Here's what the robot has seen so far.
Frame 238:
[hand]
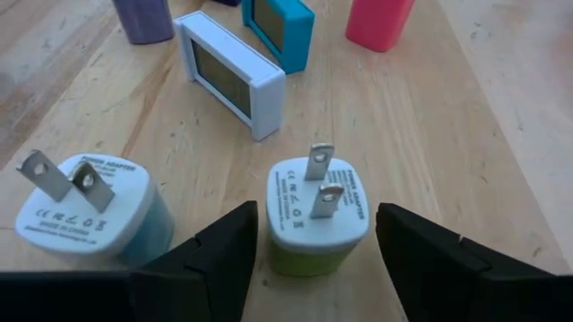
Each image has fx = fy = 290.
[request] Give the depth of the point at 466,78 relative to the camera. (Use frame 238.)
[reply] 18.4 cm
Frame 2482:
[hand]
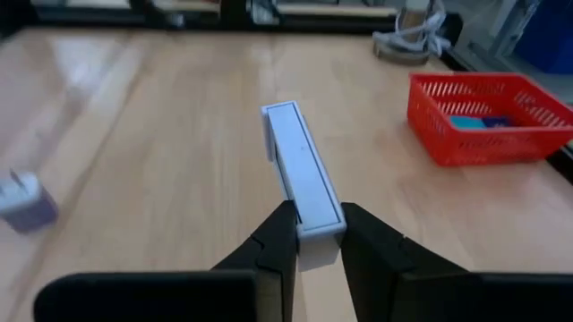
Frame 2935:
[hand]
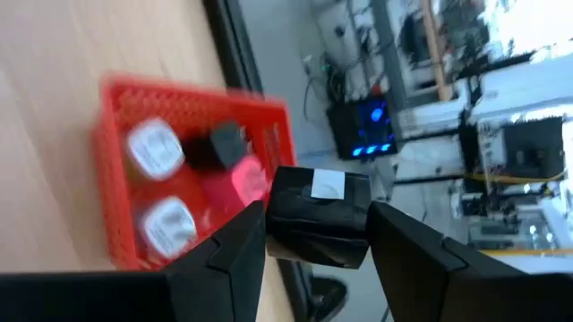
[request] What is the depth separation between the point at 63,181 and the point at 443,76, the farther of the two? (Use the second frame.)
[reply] 8.4 cm
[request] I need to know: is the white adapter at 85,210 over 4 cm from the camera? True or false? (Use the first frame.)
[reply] True
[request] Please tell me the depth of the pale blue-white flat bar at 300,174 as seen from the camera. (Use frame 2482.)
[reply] 9.5 cm
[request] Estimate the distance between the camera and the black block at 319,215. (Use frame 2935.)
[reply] 9.5 cm
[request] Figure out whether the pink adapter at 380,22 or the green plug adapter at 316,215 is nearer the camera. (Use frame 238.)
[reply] The green plug adapter
